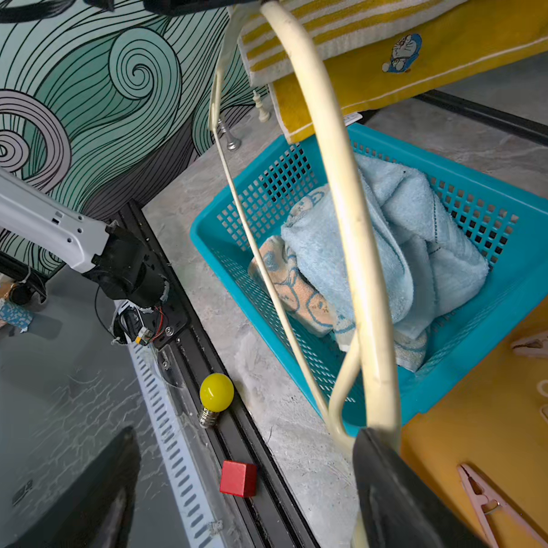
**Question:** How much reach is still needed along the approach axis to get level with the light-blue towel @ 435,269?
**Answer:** Approx. 25.9cm.

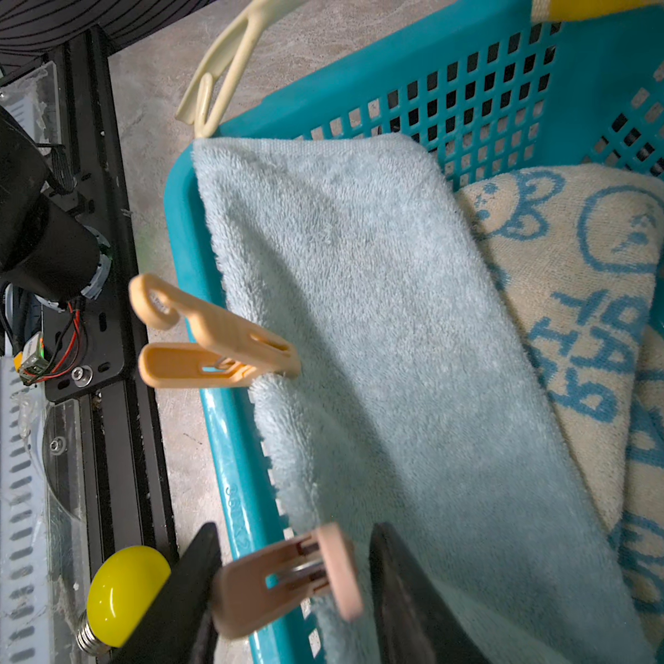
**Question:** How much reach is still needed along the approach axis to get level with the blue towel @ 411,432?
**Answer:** Approx. 5.9cm.

